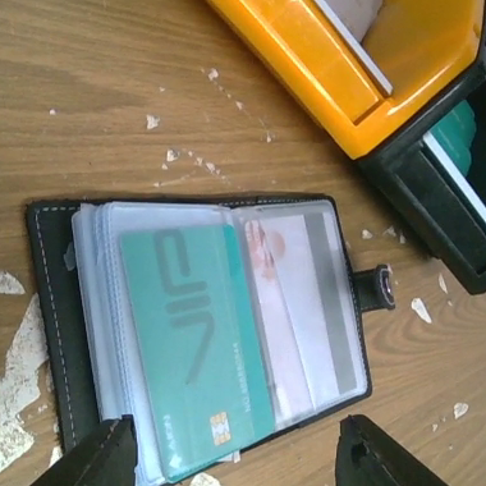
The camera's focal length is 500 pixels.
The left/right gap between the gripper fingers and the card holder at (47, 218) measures 6 centimetres to the left.
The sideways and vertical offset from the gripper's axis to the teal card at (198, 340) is 1 centimetre to the left and 3 centimetres down.
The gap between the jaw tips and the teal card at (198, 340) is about 9 centimetres.
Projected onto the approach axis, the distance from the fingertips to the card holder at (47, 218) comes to 8 centimetres.
